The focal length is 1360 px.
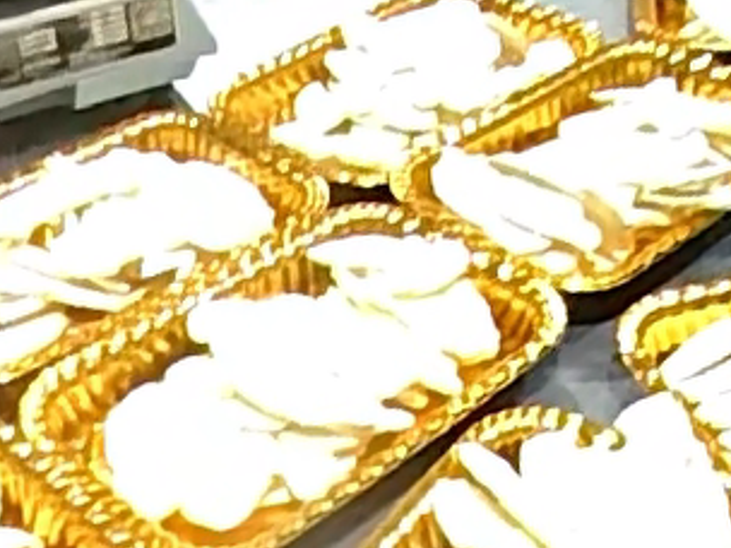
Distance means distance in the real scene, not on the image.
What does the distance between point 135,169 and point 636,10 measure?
317mm

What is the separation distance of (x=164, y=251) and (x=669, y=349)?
202 mm

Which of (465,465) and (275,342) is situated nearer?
(465,465)

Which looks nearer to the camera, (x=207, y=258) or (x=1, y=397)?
(x=1, y=397)

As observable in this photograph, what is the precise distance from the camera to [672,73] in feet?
2.227

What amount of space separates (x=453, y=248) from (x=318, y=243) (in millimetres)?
55

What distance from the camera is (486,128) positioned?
0.636m

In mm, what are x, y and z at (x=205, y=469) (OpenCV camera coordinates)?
(-55, 67, 467)

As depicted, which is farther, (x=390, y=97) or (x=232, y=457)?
(x=390, y=97)

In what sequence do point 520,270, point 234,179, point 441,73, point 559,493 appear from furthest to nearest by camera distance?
1. point 441,73
2. point 234,179
3. point 520,270
4. point 559,493

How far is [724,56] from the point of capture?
2.250 ft

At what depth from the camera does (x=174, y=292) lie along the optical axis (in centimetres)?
52.4

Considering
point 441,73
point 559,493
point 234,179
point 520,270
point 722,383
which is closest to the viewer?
point 559,493

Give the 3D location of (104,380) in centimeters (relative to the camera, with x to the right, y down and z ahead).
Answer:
(-9.7, 4.0, 50.3)

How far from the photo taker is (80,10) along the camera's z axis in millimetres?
623

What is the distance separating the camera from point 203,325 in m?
0.513

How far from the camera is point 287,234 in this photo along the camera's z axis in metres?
0.561

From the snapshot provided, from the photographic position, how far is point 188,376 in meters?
0.499

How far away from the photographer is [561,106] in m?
0.666

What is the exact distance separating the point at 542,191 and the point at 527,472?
15.5cm

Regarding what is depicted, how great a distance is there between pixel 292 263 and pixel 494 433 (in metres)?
0.128

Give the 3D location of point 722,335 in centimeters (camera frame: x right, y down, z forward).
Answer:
(13.6, 2.3, 52.3)

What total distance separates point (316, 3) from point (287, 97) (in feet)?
0.655
